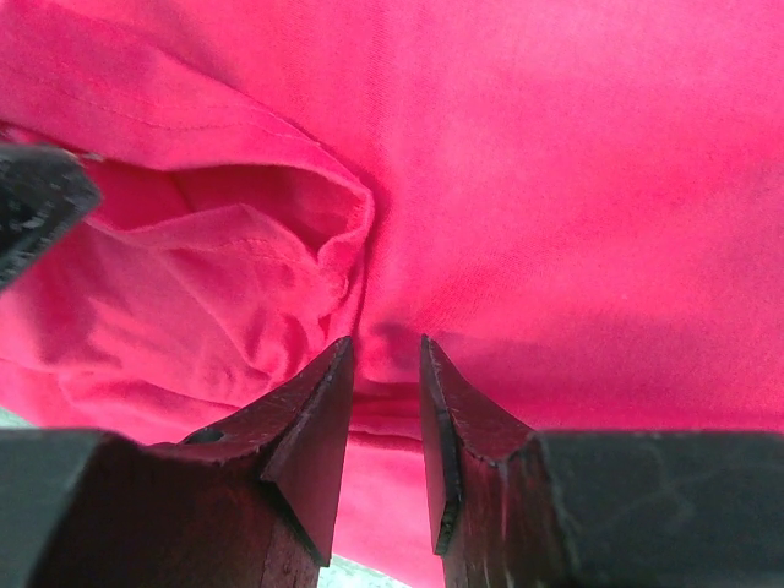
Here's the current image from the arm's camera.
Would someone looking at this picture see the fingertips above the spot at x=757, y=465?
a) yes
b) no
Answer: a
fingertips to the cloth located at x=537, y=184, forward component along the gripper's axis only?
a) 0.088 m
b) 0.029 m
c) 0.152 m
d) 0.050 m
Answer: b
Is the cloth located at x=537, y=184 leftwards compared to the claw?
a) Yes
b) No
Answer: b
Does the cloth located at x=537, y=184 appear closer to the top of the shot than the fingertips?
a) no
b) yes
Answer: b
